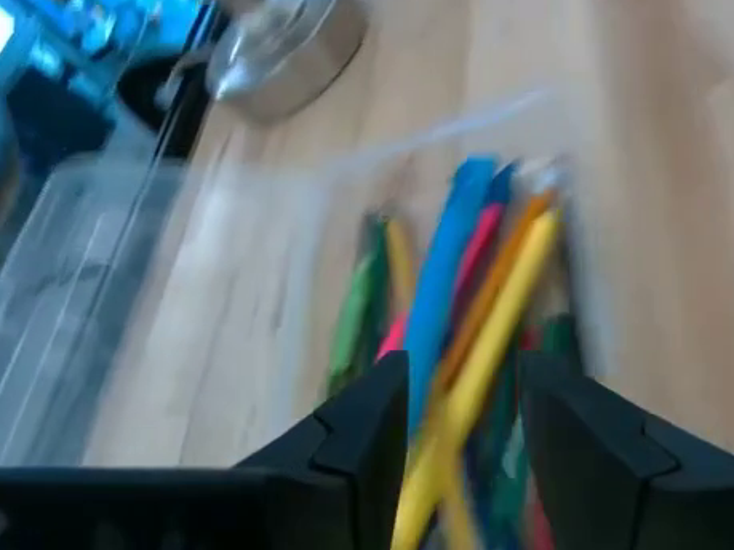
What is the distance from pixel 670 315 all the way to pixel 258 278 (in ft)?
0.725

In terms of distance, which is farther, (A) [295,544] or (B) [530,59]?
(B) [530,59]

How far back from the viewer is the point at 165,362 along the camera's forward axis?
0.324 m

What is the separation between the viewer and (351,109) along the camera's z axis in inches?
13.46

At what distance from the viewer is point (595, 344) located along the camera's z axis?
6.93 inches

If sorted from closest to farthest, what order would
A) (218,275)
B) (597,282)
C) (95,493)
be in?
(95,493) < (597,282) < (218,275)

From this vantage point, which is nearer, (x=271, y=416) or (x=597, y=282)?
(x=597, y=282)

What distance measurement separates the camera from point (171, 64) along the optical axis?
1.620ft

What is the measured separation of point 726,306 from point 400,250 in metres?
0.132

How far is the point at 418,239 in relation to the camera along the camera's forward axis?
0.821 ft

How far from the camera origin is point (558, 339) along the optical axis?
176 mm

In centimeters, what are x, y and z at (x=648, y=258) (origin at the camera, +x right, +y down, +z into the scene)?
(10.3, -0.6, 17.9)

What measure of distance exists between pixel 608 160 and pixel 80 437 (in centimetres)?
33.4

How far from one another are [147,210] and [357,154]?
0.641 feet

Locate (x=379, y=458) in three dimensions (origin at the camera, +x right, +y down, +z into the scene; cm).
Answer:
(0.2, 2.6, 7.2)

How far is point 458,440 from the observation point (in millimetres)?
171

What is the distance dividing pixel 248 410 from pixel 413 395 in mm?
120

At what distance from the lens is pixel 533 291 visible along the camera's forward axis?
198 mm

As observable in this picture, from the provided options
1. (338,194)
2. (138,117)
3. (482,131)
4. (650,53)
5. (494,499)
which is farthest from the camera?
(138,117)

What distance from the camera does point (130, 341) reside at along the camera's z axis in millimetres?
359

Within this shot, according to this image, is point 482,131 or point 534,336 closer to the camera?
point 534,336

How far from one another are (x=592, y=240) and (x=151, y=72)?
0.449m

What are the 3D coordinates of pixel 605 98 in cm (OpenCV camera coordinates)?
(10.8, -8.0, 22.5)
